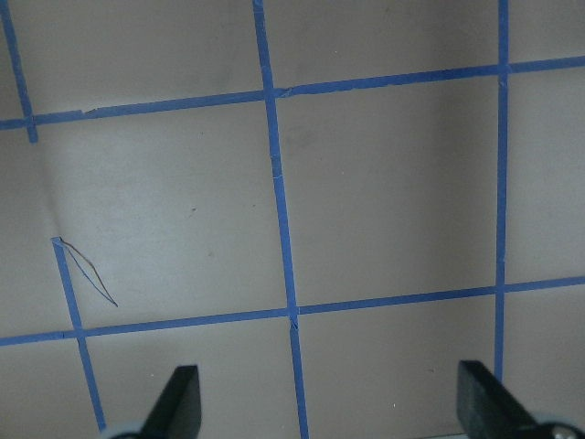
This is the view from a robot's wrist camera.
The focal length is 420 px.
Estimate how far point <376, 203> lies from point <273, 160> in the physical scene.
Answer:
The straight-line distance between point <273, 160> and point <376, 203> is 12.0cm.
Estimate how far point <325, 325> lies from point <525, 377> in the physical scene.
Answer:
The straight-line distance between point <525, 377> and point <325, 325> is 25.6cm.
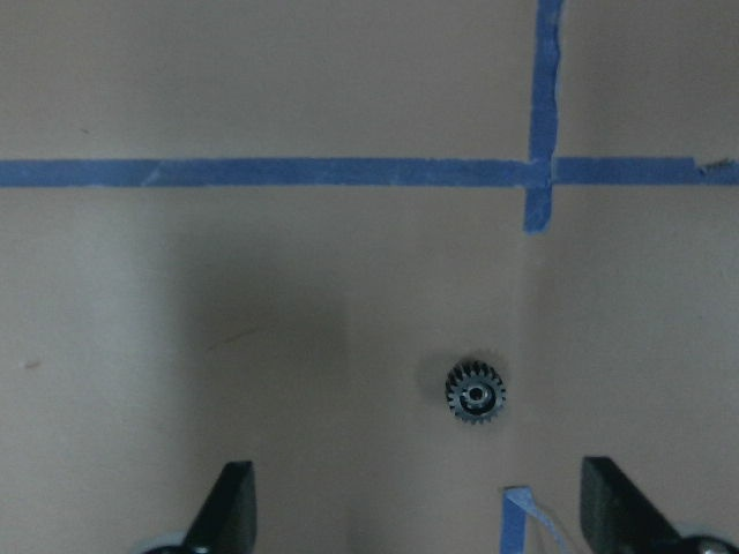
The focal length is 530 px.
Estimate how far point <120, 259> lies from point <682, 171> in the physical scene.
Answer:
The straight-line distance between point <682, 171> and point <120, 259> is 20.7cm.
Estimate how far point <299, 173> lies from point <224, 338> in the physical scene.
Answer:
The straight-line distance between point <224, 338> and point <299, 173> is 6.9cm.
